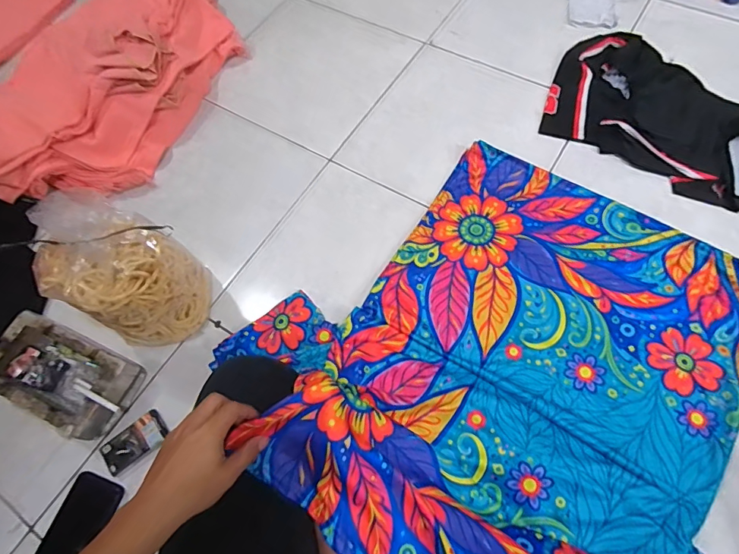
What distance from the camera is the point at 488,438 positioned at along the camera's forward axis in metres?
0.638

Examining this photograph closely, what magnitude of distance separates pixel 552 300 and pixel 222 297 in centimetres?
58.4

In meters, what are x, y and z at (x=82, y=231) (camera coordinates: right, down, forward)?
(-0.376, -0.059, 0.573)

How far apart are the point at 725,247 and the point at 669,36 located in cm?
55.7

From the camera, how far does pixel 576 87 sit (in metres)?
0.932

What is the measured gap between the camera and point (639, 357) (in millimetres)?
699

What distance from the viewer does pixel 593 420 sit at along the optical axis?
661 millimetres

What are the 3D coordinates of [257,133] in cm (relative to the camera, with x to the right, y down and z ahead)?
(-24.2, -31.2, 94.8)

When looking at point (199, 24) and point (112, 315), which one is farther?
point (199, 24)

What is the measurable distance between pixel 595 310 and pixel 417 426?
1.191 feet

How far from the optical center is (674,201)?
812 millimetres

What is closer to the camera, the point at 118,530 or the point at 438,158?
the point at 118,530

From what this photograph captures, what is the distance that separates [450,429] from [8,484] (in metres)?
0.718

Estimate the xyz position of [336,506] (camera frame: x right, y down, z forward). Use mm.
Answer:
(-37, 265, 505)

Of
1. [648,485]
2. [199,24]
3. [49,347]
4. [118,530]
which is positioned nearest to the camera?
[118,530]

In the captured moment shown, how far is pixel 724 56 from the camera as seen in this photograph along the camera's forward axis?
0.966 m

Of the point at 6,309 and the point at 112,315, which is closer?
the point at 112,315

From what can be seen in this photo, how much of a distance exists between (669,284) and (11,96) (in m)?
1.306

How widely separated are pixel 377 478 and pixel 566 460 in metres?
0.288

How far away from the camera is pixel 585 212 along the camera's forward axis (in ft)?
2.655

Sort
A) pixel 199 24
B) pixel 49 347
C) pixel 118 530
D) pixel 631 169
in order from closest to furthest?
pixel 118 530 < pixel 49 347 < pixel 631 169 < pixel 199 24

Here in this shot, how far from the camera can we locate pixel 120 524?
1.343 feet

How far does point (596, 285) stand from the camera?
0.755 m
